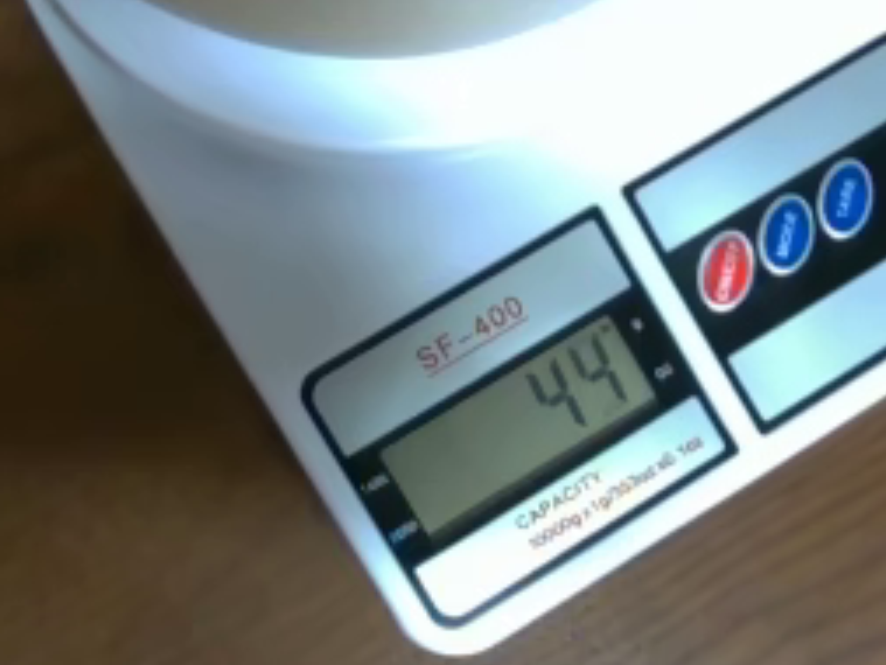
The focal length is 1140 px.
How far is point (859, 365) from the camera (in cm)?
22.3
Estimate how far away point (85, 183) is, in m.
0.235
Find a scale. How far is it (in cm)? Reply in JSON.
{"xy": [583, 250], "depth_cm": 21.7}
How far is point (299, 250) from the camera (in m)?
0.212
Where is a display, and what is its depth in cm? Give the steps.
Pixel: (551, 407)
Edge pixels: (403, 495), (631, 359)
Apparent size = √((631 - 403)² + (495 - 359)²) = 265 px
Actual size ≈ 5.1 cm
Depth = focal length × actual size / apparent size = 1140 × 5.1 / 265 = 21.9 cm
